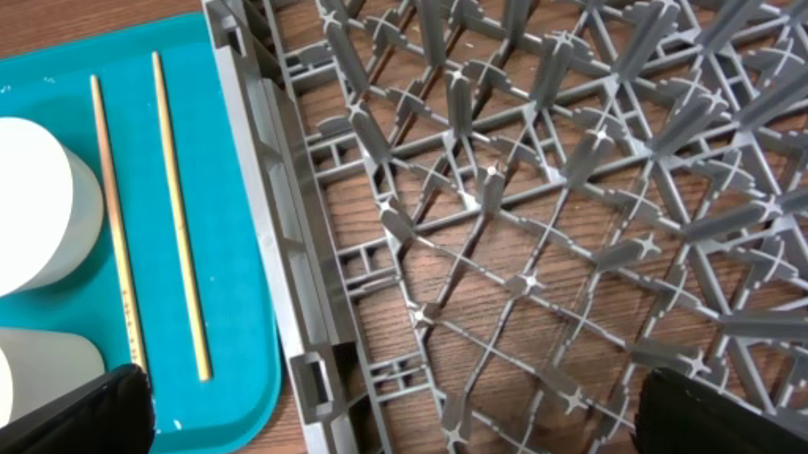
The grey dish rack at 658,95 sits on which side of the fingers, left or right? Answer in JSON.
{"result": "right"}
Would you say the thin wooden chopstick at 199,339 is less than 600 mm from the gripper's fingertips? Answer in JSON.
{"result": true}
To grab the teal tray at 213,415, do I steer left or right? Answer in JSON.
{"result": "left"}
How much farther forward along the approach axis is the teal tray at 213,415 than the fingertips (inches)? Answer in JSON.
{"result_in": 6.6}
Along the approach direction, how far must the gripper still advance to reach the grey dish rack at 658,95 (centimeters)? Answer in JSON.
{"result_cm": 23.7}
